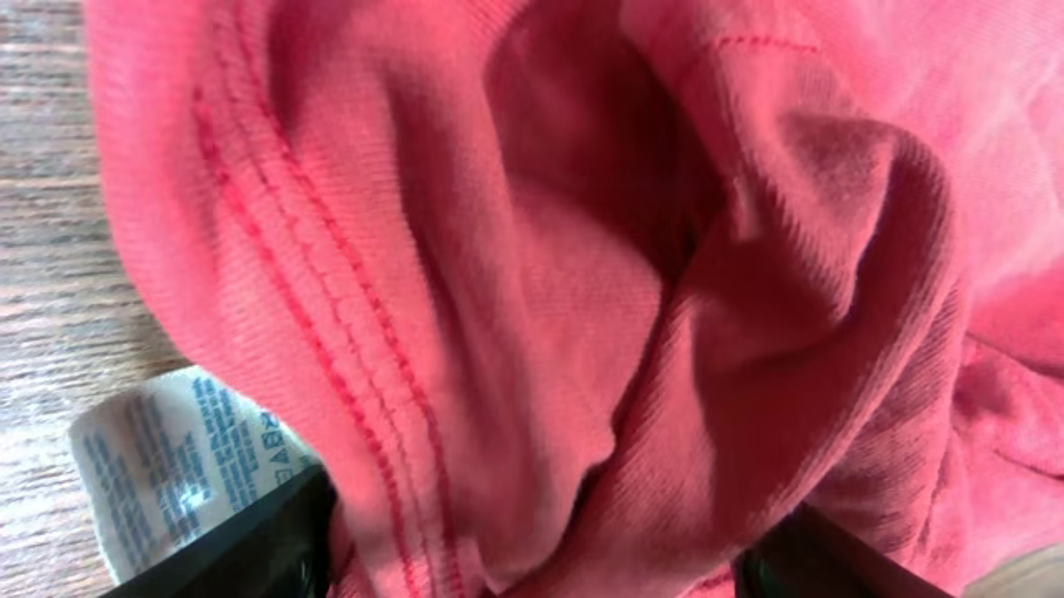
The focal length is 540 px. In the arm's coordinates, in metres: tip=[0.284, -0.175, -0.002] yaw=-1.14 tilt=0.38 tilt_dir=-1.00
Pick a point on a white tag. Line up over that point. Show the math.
White tag: at (183, 449)
Where the gripper would land: (527, 491)
Error right in the picture ≈ -0.052 m
Error up in the picture ≈ 0.013 m
Picture right, in the arm's axes = (cos(yaw), sin(yaw)) = (cos(-1.14), sin(-1.14)) = (0.418, -0.909)
Picture up, in the arm's axes = (-sin(yaw), cos(yaw)) = (0.909, 0.418)
Move = error right × picture right + error up × picture up = -0.052 × (0.418, -0.909) + 0.013 × (0.909, 0.418) = (-0.010, 0.053) m
New position = tip + move = (0.284, -0.175) + (-0.010, 0.053) = (0.274, -0.122) m
Length of the move = √((-0.010)² + 0.053²) = 0.054 m
Lined up before the move (within 0.02 m)? 0.054 ≥ 0.02, so no
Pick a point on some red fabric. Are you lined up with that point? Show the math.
Red fabric: at (610, 254)
Where the gripper would land: (527, 491)
Error right in the picture ≈ 0.014 m
Error up in the picture ≈ 0.042 m
Picture right, in the arm's axes = (cos(yaw), sin(yaw)) = (cos(-1.14), sin(-1.14)) = (0.418, -0.909)
Picture up, in the arm's axes = (-sin(yaw), cos(yaw)) = (0.909, 0.418)
Move = error right × picture right + error up × picture up = 0.014 × (0.418, -0.909) + 0.042 × (0.909, 0.418) = (0.044, 0.005) m
New position = tip + move = (0.284, -0.175) + (0.044, 0.005) = (0.328, -0.170) m
Length of the move = √(0.044² + 0.005²) = 0.044 m
Lined up (within 0.02 m)? 0.044 ≥ 0.02, so no
